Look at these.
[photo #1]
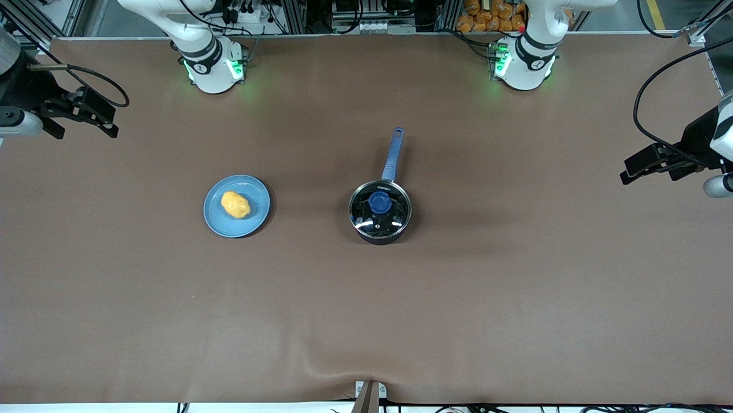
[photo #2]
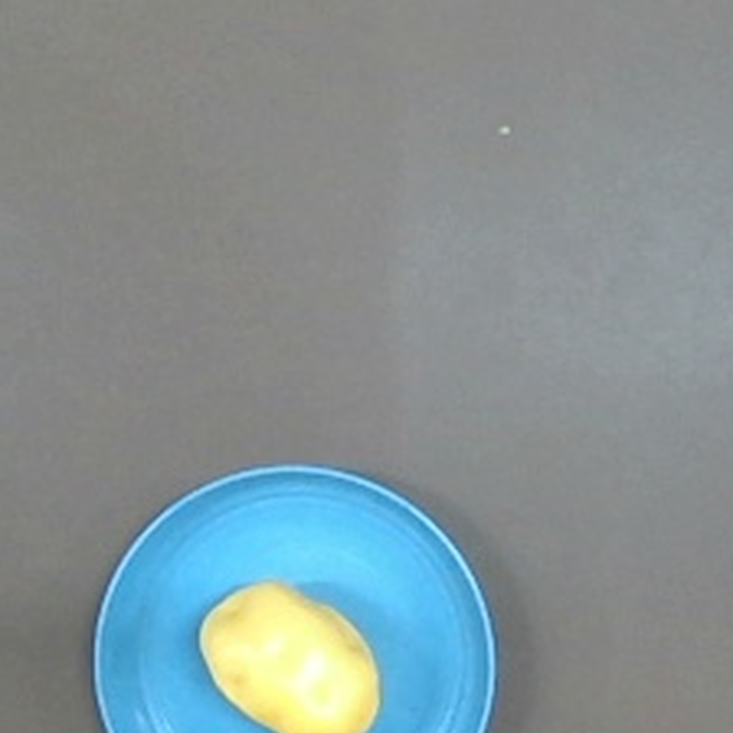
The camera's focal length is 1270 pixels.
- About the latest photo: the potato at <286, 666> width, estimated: 2.5 in
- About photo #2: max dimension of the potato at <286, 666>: 3.6 in
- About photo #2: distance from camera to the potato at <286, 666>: 23.2 in
